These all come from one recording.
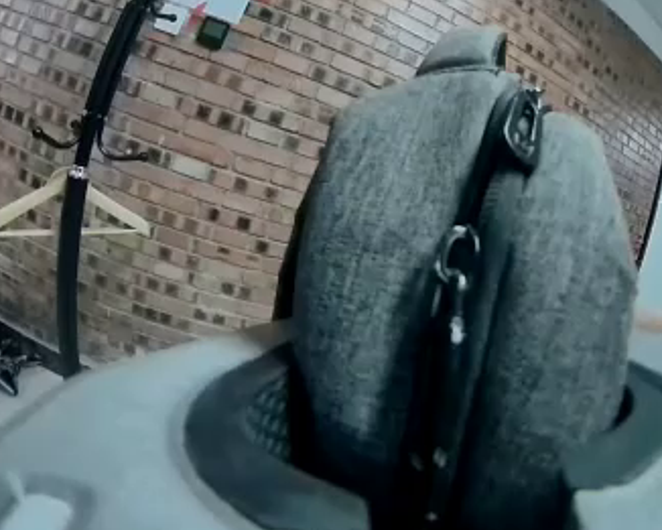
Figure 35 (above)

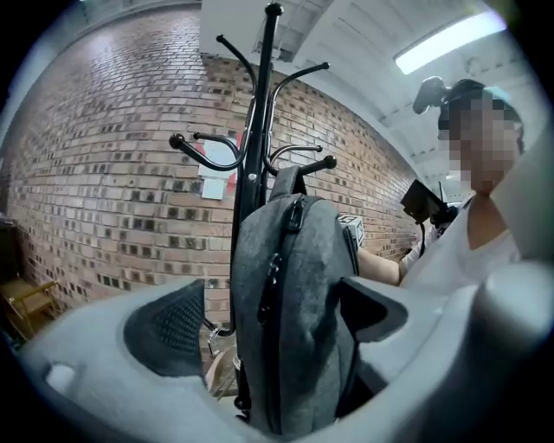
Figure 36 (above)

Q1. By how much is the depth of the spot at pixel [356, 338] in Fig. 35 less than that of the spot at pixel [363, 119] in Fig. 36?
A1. 960 millimeters.

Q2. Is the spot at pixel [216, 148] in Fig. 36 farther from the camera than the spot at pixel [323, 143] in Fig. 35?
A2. No.

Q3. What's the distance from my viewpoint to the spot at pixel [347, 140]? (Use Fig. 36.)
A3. 889 millimeters.

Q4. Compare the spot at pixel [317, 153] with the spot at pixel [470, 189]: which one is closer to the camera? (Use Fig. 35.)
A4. The spot at pixel [470, 189].

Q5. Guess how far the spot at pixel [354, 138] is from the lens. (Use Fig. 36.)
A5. 932 millimeters.

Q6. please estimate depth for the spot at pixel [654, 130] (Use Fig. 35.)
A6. 1046 millimeters.

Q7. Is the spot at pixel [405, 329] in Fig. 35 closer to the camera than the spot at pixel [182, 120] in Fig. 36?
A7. Yes.

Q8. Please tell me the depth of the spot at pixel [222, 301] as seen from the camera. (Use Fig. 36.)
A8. 521 millimeters.

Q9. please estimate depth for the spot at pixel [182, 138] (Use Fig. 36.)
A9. 132 millimeters.

